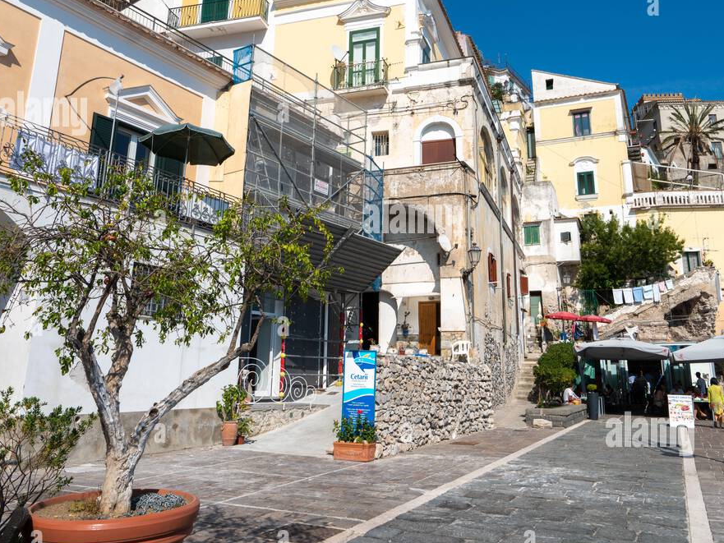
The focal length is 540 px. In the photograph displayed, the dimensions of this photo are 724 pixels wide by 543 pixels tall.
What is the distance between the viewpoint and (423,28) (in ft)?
69.8

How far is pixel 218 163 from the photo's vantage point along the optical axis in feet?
32.2

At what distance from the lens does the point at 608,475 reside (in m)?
8.95

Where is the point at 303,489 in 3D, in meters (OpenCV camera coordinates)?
(-0.80, 3.08, 7.88)

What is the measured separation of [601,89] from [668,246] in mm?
13449

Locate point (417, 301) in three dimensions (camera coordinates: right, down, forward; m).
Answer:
(1.94, 1.02, 18.43)

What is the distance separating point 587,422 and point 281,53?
18.9 metres

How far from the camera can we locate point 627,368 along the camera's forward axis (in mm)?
27481

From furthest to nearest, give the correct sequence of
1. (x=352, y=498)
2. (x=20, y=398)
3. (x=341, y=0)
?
(x=341, y=0) → (x=20, y=398) → (x=352, y=498)

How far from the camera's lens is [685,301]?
30.1 m

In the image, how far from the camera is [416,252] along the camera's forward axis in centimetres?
1847

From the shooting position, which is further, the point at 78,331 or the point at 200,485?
the point at 200,485

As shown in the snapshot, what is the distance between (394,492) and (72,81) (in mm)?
9901

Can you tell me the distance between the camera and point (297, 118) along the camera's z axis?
1628 cm

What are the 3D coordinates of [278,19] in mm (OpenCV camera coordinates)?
(-3498, -10835, 23439)

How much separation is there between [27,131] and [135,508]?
8.59 metres

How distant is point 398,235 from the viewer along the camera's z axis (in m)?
18.9

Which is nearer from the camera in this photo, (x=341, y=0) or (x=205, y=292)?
(x=205, y=292)

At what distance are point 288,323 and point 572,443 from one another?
36.8 ft

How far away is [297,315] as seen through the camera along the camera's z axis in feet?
51.9

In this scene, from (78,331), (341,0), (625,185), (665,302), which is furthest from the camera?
(625,185)

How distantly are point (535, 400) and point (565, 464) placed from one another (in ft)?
41.9
